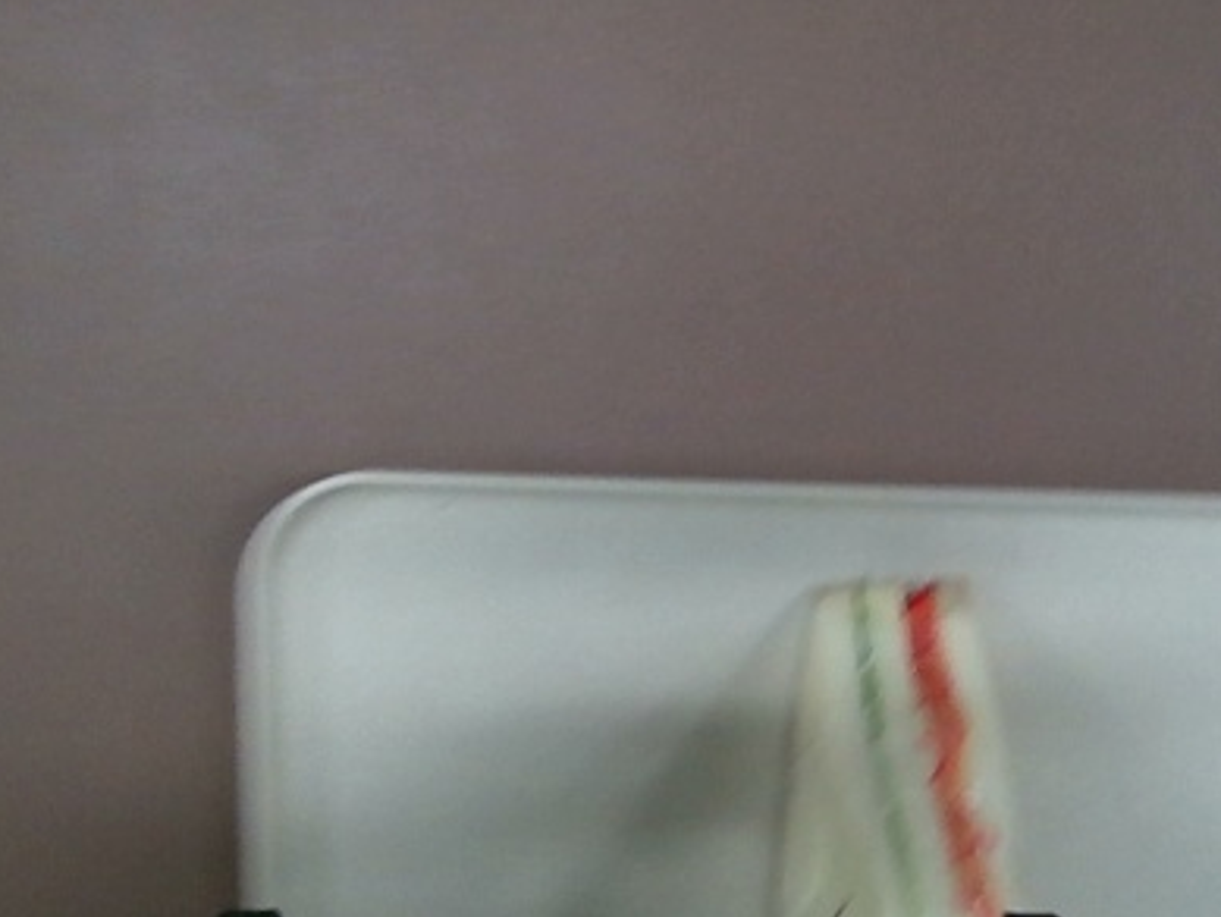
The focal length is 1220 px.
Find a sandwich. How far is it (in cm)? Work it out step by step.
Pixel: (899, 836)
Edges: (783, 827), (999, 845)
Apparent size = √((999 − 783)² + (845 − 827)²) = 217 px
Physical size ≈ 6.7 cm
Depth = focal length × physical size ÷ apparent size = 1220 × 6.7 ÷ 217 = 37.7 cm
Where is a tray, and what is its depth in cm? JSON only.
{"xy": [516, 711], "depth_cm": 36.7}
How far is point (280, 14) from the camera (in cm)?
32.7
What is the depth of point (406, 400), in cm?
34.9
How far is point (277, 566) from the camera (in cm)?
34.7
